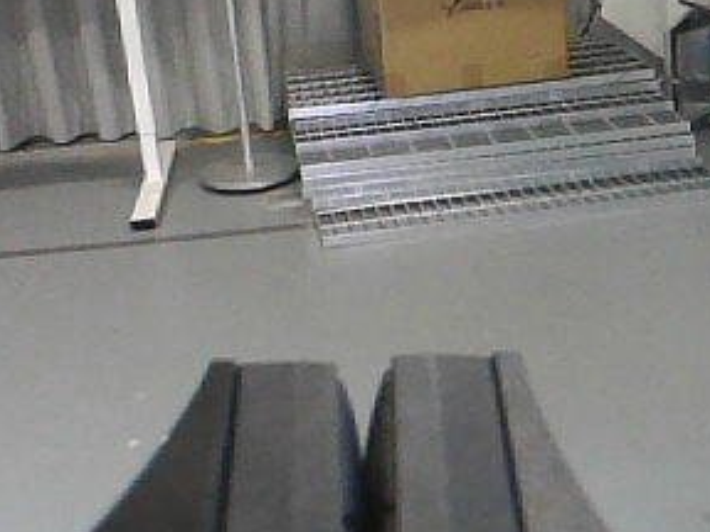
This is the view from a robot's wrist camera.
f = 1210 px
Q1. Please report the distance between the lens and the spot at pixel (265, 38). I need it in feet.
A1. 11.5 ft.

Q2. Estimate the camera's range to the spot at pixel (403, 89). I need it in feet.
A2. 10.1 ft.

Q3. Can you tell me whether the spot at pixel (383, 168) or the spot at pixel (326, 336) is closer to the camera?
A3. The spot at pixel (326, 336).

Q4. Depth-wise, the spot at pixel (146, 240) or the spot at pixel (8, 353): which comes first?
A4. The spot at pixel (8, 353).

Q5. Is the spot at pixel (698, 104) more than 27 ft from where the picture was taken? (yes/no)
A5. No.

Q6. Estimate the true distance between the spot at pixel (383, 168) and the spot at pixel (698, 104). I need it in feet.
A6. 3.2 ft.

